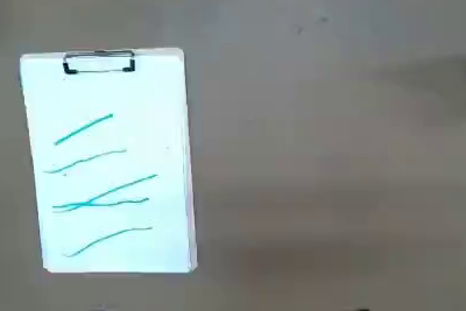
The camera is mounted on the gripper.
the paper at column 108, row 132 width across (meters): 0.217
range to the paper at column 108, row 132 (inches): 24.1
